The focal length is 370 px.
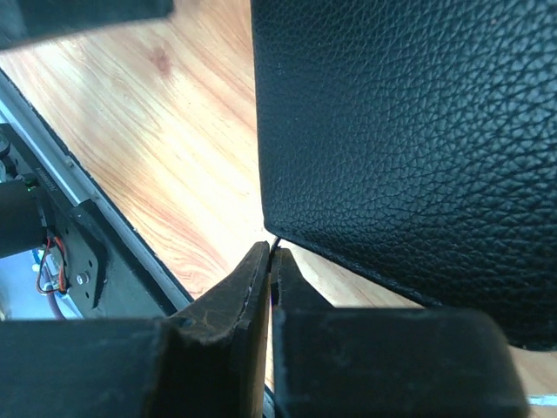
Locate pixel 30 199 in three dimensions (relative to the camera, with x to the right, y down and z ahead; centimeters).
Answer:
(-21.0, -0.8, 31.7)

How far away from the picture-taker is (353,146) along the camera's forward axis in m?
0.11

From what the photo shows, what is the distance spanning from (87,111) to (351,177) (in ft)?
0.71

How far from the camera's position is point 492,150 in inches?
3.33

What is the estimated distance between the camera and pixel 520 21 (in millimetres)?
78

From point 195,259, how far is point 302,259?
8.0 centimetres

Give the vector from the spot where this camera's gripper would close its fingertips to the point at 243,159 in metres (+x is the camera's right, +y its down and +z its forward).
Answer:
(-0.013, -0.039, 0.021)

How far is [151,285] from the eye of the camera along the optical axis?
0.27m

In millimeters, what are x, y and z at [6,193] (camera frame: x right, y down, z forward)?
(-224, -13, 310)

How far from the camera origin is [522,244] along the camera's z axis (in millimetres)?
82

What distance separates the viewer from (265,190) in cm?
14.0

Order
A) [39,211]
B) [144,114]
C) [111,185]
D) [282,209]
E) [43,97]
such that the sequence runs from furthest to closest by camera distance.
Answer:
[39,211] → [43,97] → [111,185] → [144,114] → [282,209]

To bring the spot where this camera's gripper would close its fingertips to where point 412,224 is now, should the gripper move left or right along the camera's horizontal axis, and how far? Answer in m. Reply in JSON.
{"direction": "right", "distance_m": 0.039}

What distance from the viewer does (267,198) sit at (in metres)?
0.14

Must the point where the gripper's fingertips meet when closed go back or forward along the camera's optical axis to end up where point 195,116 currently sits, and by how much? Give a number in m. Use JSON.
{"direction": "forward", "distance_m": 0.035}

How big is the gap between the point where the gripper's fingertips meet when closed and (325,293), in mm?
30

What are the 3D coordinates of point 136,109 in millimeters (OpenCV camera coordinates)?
(-82, -58, 216)

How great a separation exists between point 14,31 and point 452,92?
0.16m

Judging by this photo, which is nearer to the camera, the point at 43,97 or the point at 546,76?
the point at 546,76

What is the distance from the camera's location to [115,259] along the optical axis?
287mm

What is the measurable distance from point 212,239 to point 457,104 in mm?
143

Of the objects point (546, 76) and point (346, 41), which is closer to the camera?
point (546, 76)

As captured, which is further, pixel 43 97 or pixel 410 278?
pixel 43 97

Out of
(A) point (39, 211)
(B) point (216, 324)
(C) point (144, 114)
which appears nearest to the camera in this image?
(B) point (216, 324)

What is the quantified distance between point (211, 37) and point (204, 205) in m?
0.08

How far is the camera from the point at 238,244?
188 mm

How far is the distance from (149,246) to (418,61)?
0.20 meters
